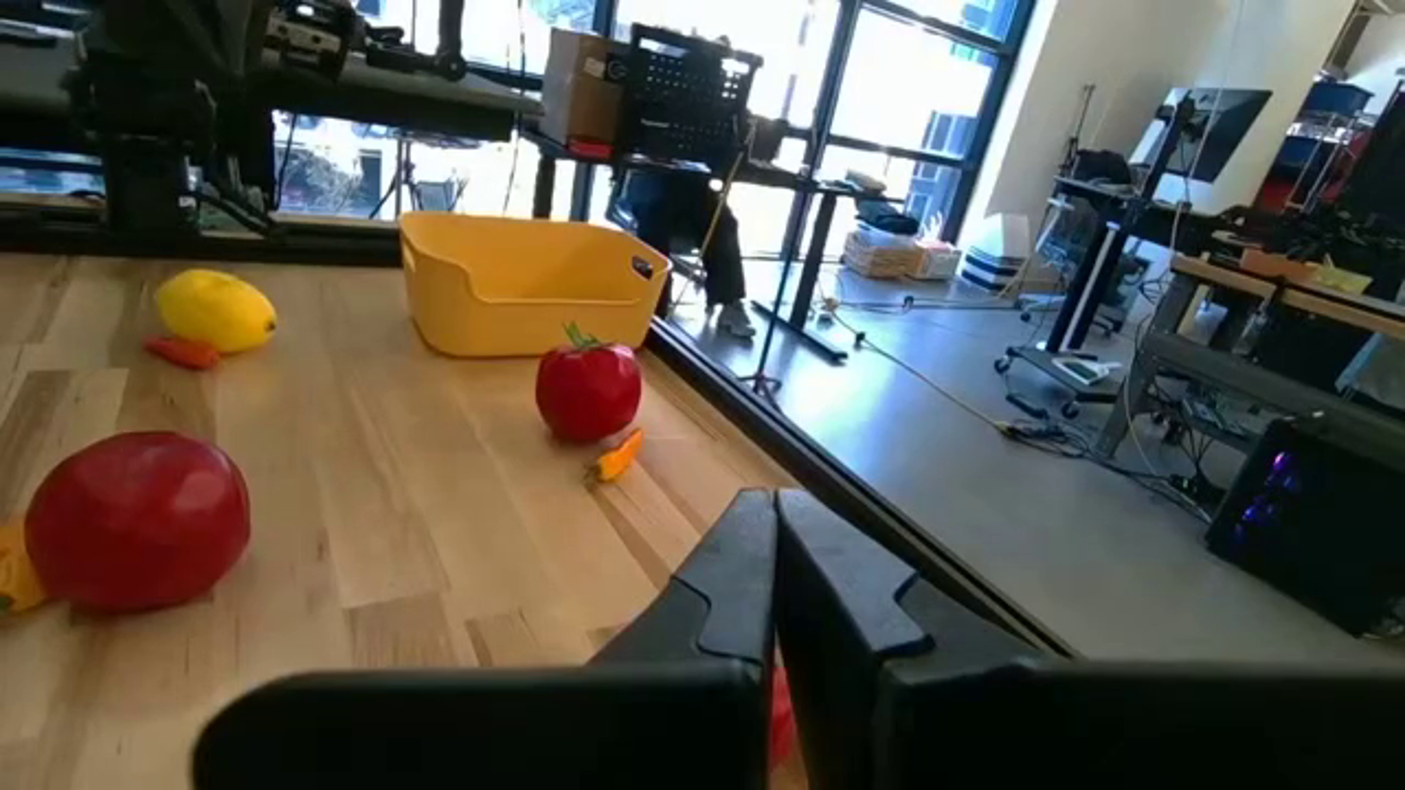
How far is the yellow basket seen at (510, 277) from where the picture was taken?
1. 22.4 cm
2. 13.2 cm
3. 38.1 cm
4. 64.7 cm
4.
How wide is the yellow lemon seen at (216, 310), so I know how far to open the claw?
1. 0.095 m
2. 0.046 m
2.
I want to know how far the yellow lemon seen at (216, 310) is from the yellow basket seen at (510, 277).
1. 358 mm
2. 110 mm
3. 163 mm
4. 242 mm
4.
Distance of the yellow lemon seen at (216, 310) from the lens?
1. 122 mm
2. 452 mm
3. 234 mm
2.
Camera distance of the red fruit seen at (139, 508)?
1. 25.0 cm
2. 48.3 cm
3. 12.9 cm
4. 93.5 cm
1.
